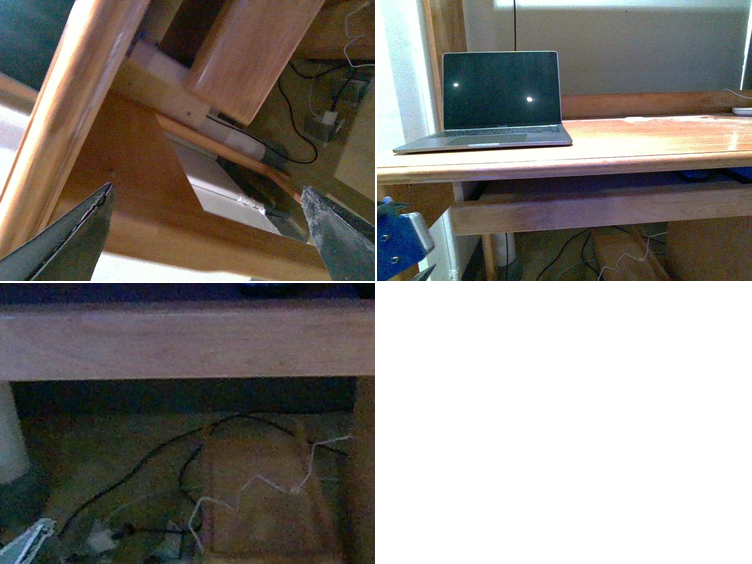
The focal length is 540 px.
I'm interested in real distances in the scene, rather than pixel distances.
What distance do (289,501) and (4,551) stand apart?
1.14 m

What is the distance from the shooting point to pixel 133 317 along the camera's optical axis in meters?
0.35

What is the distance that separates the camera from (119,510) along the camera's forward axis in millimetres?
1318

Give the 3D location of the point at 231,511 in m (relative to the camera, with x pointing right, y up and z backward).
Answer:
(0.098, -0.193, -1.172)

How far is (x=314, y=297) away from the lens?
1.181ft

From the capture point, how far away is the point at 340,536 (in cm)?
117.8

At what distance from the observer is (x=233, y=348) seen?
0.36 metres

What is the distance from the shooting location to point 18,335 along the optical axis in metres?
0.36

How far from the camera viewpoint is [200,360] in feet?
1.20

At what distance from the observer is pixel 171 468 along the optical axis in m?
1.45

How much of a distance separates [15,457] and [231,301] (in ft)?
3.29

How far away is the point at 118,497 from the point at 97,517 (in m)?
0.08

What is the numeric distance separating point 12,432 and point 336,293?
99.8 centimetres

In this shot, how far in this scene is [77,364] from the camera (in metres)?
0.37

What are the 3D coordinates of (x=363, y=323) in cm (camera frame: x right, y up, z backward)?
(11.6, 6.6, -34.5)

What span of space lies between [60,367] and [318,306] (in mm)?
177

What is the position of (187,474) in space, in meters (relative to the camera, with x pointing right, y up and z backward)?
(0.002, -0.133, -1.422)
